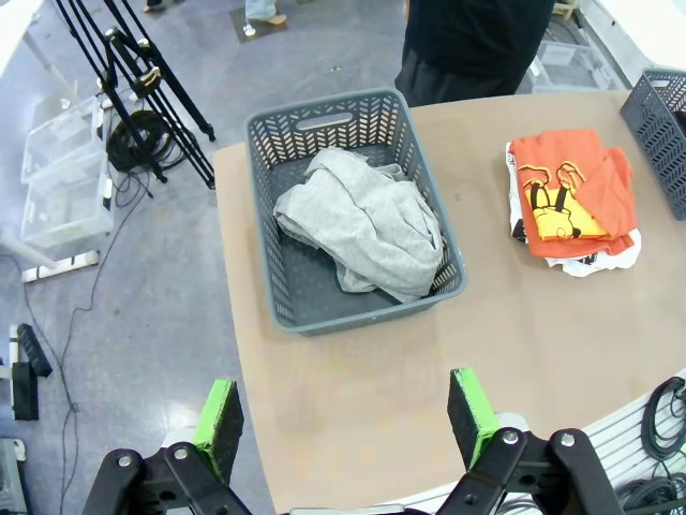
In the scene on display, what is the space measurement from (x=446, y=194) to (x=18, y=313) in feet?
6.566

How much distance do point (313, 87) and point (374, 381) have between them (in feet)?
5.274

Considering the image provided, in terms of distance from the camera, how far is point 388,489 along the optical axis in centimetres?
46.0

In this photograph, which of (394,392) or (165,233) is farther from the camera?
(165,233)

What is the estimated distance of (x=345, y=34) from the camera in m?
1.883

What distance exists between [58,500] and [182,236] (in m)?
1.383

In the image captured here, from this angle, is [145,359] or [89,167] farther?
[89,167]

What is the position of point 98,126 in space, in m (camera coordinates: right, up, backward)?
(-1.222, 0.668, -1.611)

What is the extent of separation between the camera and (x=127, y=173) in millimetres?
1654

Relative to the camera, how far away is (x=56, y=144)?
1.693 m

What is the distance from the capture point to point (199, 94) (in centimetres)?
178.6

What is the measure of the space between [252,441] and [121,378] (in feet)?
1.966

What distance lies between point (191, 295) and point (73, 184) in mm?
936

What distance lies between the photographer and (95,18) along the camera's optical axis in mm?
2167

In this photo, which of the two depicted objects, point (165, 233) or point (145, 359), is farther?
point (165, 233)

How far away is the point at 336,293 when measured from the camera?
545mm

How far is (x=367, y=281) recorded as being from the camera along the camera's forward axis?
1.684ft

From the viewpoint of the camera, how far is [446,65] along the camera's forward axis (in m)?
0.788

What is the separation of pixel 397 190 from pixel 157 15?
8.595 ft

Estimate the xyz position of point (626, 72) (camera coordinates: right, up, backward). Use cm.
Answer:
(178.0, 115.5, -172.6)

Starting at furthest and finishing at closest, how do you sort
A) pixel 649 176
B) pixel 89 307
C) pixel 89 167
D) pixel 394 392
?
pixel 89 167
pixel 89 307
pixel 649 176
pixel 394 392

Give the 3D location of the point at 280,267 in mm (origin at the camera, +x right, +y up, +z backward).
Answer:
(-81, -12, -519)

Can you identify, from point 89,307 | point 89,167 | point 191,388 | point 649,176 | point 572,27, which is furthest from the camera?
point 572,27
